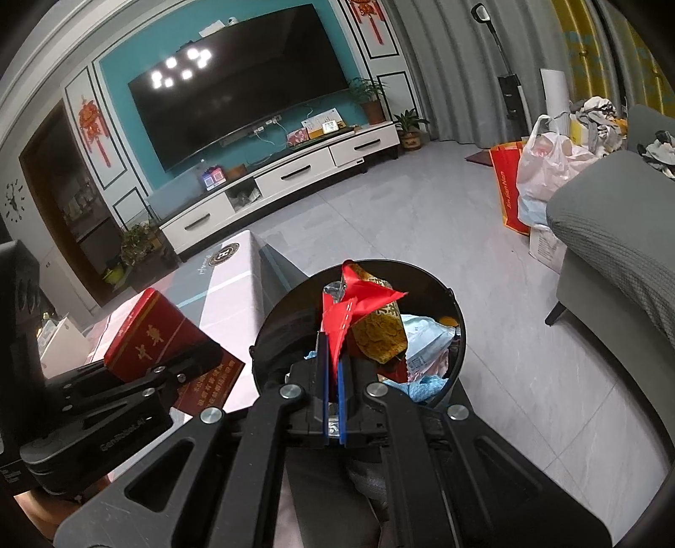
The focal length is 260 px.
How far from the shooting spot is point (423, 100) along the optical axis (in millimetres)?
2000

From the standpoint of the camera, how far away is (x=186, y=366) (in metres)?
0.12

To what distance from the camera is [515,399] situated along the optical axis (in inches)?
17.79

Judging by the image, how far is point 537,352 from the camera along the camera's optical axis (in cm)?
50.7

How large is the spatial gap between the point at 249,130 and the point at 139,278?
4.795 feet

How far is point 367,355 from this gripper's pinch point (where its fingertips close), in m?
0.02

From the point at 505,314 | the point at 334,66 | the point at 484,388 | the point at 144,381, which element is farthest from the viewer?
the point at 334,66

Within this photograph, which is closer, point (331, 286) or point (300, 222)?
point (331, 286)

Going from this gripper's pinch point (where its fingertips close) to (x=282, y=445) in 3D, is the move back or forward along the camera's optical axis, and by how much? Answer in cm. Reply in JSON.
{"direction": "back", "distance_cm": 6.9}

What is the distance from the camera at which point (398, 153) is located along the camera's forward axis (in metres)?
2.17

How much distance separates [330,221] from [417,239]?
0.58 metres

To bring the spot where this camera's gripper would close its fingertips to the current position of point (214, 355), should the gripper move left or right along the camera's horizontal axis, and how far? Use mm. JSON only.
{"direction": "left", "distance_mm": 77}

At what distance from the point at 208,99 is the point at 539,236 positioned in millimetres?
2254

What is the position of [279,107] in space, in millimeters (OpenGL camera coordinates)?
(-437, 1337, -1739)

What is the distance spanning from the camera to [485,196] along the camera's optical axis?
1.16 m

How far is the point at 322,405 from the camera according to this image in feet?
0.25

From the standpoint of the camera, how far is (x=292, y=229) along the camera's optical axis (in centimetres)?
159.9

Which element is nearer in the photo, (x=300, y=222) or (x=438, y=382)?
(x=438, y=382)

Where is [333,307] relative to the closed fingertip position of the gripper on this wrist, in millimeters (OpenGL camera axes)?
(-1, 21, 12)

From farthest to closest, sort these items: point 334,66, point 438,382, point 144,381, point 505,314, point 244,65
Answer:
1. point 334,66
2. point 244,65
3. point 505,314
4. point 438,382
5. point 144,381

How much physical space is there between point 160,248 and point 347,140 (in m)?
1.70

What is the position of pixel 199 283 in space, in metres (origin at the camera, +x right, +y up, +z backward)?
(-0.278, -0.018, -0.485)

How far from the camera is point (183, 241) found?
1.79m

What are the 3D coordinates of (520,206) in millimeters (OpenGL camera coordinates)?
(635, 230, -698)

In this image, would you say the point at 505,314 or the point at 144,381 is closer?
the point at 144,381

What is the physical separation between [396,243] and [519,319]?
630 mm

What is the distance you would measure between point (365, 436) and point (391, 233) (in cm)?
117.1
